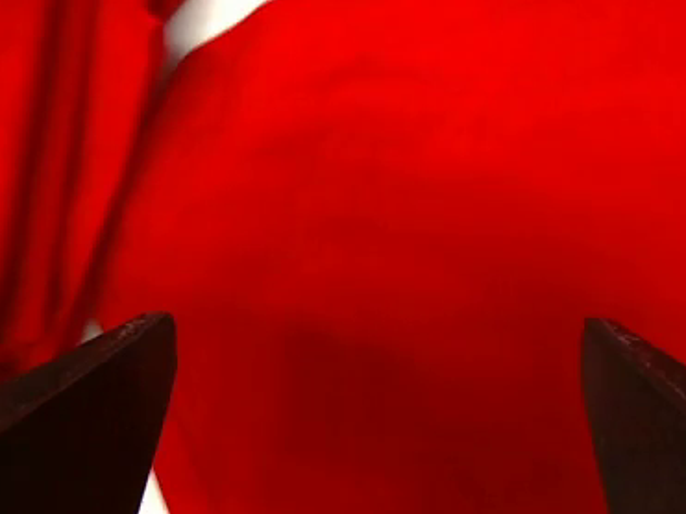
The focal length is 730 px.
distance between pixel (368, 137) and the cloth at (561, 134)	55 mm.
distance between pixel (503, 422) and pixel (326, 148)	95 mm.
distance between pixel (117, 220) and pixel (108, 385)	107 mm.
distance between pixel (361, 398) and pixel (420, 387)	18 mm.
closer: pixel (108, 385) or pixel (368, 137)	Pixel (108, 385).
